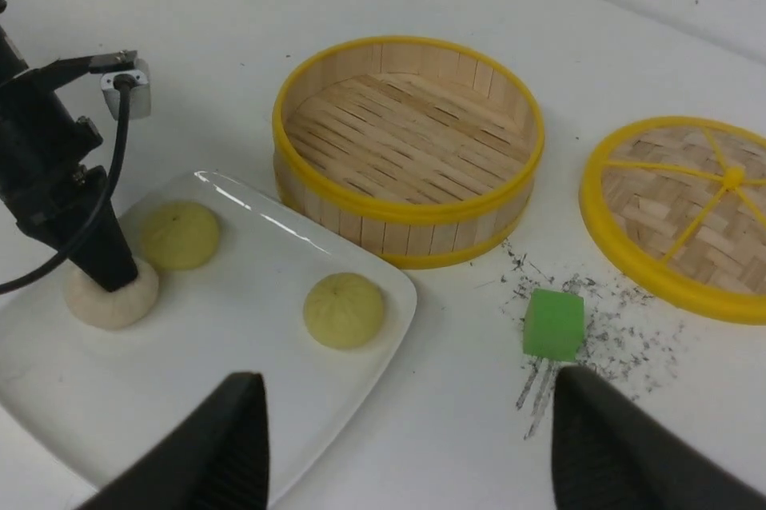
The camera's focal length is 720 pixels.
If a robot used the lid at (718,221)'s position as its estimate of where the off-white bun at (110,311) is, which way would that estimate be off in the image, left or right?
right
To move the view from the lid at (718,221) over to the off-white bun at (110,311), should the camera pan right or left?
left
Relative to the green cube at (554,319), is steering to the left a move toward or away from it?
away from
